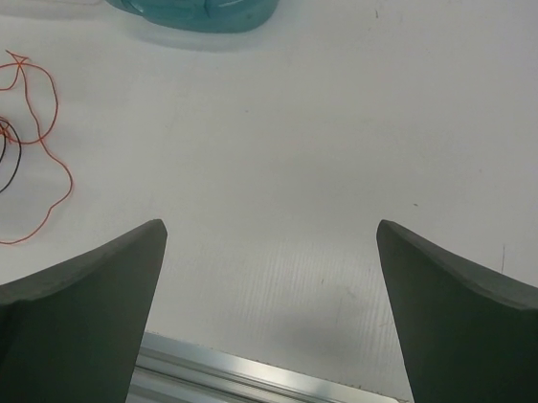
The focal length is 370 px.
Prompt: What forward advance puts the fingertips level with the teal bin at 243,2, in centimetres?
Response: 31.3 cm

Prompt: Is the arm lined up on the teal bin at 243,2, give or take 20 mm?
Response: no

